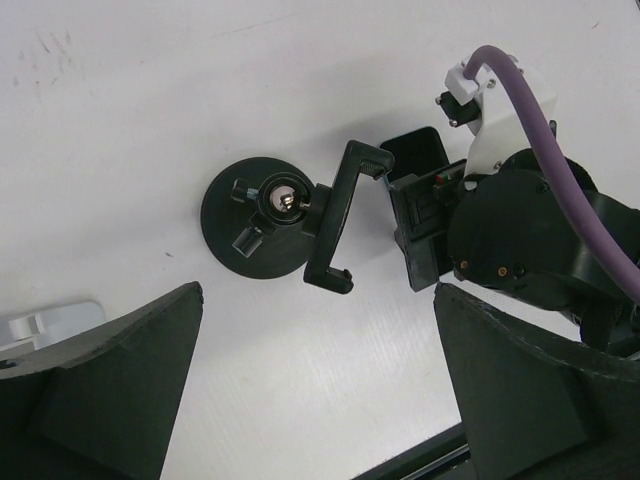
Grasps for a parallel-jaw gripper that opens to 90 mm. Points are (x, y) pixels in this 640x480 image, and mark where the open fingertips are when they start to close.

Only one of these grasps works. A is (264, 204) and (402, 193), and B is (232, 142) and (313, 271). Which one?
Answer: A

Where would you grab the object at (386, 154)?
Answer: [[282, 203], [355, 227]]

